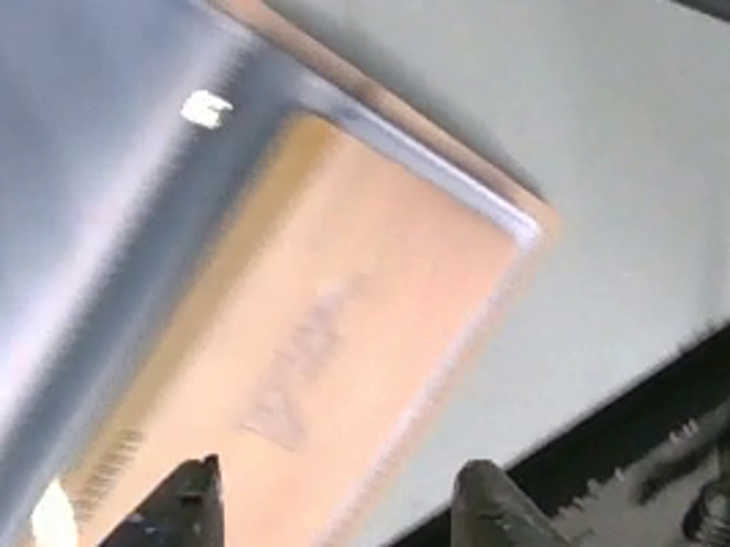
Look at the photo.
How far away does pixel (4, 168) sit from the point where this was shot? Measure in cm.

Estimated at 15.0cm.

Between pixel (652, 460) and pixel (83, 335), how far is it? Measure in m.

~0.150m

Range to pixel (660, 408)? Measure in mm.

That's 270mm.

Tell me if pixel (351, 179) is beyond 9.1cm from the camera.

yes

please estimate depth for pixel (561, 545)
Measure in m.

I'd say 0.113m.

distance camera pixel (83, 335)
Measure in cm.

I'd estimate 16.7cm.

